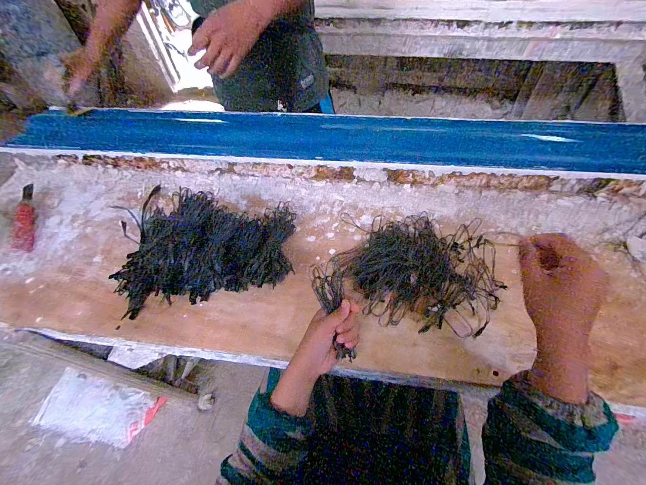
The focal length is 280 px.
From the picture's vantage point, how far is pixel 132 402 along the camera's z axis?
1.10 meters

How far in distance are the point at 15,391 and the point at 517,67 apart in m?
3.40

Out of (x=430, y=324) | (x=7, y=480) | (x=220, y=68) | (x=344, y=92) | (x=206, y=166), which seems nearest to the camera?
(x=430, y=324)

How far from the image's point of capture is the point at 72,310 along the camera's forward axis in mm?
484

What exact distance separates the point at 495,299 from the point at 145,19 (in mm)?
2900

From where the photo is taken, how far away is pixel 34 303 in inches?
18.95

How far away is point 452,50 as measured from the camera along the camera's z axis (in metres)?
1.22

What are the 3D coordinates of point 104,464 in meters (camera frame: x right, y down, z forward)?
(-0.797, 0.808, 1.020)

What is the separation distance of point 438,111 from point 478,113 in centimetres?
30.8

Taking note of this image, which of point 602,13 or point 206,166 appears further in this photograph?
point 602,13

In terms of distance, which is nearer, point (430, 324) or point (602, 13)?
point (430, 324)

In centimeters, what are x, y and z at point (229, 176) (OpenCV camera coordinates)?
(-22.2, -15.7, 66.4)

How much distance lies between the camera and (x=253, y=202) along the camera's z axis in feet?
2.04

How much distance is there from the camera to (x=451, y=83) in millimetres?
2225

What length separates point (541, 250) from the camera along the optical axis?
0.986 feet

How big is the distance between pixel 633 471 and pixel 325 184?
1418 millimetres

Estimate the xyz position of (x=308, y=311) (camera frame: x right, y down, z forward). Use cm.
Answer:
(-2.4, 11.5, 46.3)

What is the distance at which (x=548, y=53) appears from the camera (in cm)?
119.4

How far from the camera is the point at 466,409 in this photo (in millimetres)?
375

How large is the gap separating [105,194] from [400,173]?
26.73 inches

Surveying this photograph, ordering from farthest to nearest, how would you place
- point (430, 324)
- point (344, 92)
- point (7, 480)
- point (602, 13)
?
point (344, 92) > point (602, 13) > point (7, 480) > point (430, 324)

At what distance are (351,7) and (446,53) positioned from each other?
45.1 centimetres

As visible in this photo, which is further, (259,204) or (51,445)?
(51,445)
